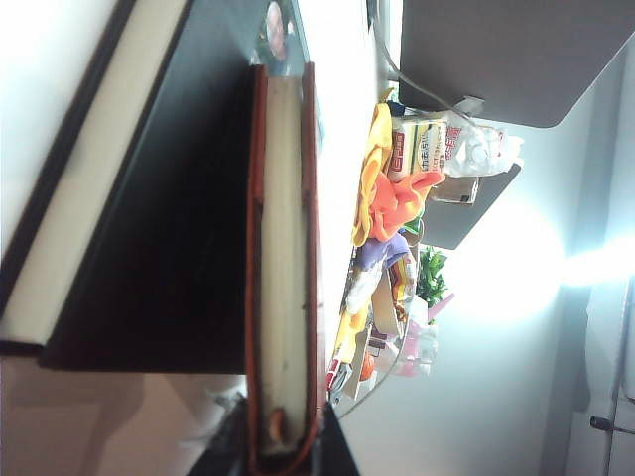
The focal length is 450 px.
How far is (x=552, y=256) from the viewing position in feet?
15.456

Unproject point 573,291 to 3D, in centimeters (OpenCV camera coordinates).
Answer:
(254.9, 53.4, 465.8)

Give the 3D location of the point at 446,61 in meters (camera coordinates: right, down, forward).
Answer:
(0.211, -0.310, 0.790)

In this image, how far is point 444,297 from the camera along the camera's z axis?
161.1 cm

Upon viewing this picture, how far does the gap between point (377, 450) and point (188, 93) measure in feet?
16.742

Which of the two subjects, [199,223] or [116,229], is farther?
[199,223]

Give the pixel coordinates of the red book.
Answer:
(283, 249)

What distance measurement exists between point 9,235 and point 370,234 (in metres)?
0.807

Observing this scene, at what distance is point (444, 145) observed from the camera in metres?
0.849

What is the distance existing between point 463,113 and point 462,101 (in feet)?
0.080

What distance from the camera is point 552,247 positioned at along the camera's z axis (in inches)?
185.70

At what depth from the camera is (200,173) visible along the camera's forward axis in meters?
0.152

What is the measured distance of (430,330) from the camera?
126.4 cm

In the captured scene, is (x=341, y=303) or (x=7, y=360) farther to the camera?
(x=341, y=303)

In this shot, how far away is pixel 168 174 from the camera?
13.3 centimetres

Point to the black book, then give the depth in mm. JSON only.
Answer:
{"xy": [150, 249], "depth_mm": 132}

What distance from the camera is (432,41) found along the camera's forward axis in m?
0.744

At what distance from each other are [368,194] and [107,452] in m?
0.656

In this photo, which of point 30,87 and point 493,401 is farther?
point 493,401
